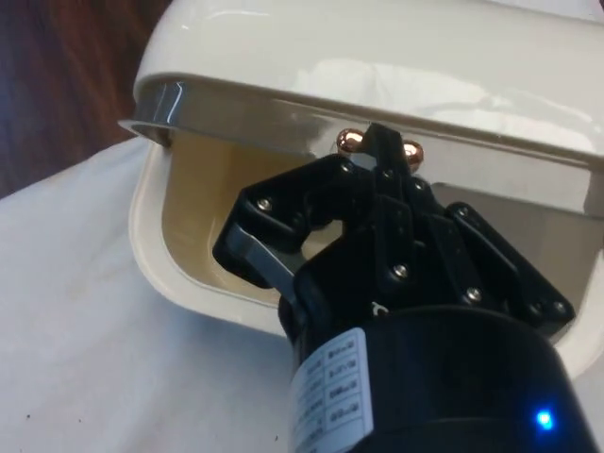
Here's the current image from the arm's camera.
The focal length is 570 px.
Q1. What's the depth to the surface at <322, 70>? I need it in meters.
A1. That's 0.288 m.

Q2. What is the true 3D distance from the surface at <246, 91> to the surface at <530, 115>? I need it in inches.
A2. My estimate is 5.5 in.

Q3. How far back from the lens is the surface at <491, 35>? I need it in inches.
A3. Maybe 11.0 in.

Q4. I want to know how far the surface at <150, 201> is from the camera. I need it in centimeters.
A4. The camera is 41.6 cm from the surface at <150, 201>.

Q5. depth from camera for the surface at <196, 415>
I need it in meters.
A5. About 0.528 m from the camera.

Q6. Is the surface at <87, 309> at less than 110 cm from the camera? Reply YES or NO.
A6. YES.

